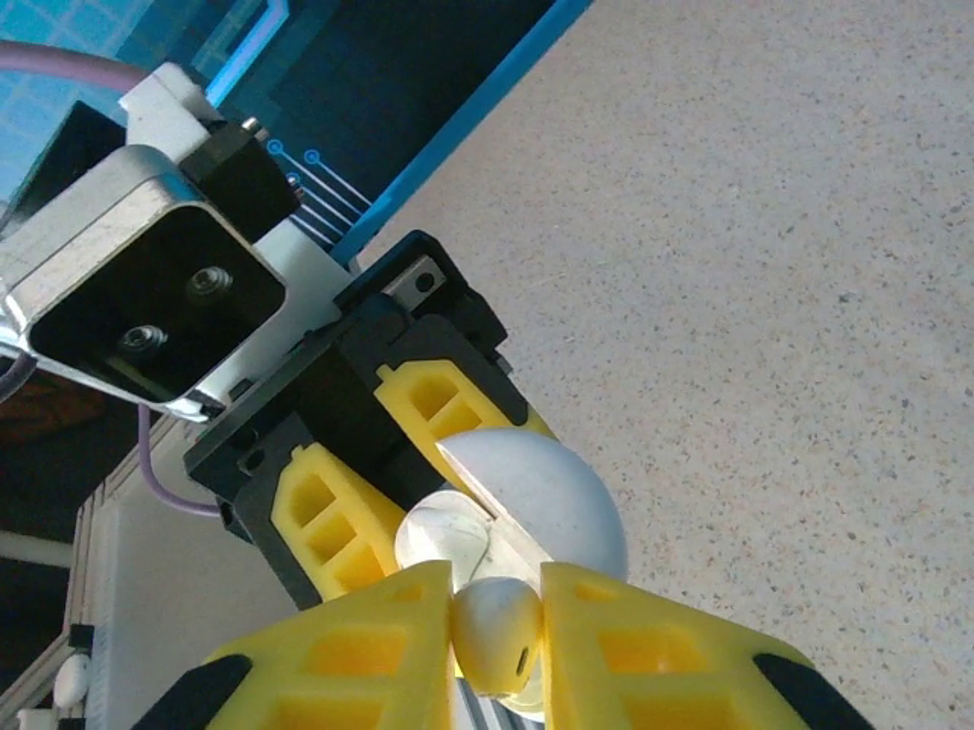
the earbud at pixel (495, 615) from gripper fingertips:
0.5 inches
